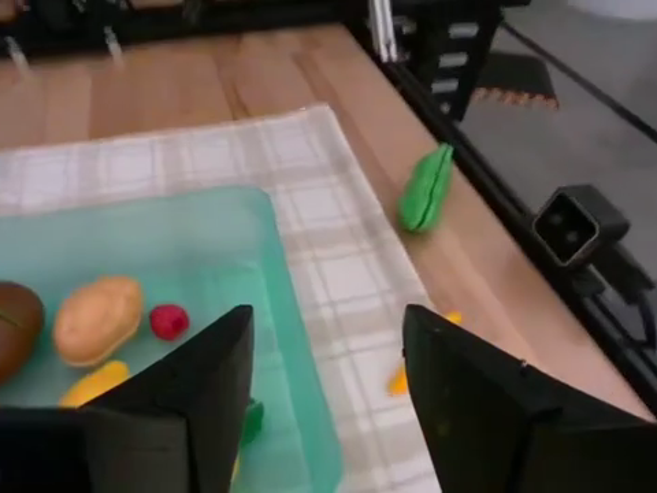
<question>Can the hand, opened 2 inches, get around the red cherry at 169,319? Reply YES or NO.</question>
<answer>YES</answer>
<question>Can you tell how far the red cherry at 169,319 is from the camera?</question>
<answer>Its depth is about 10.7 inches.</answer>
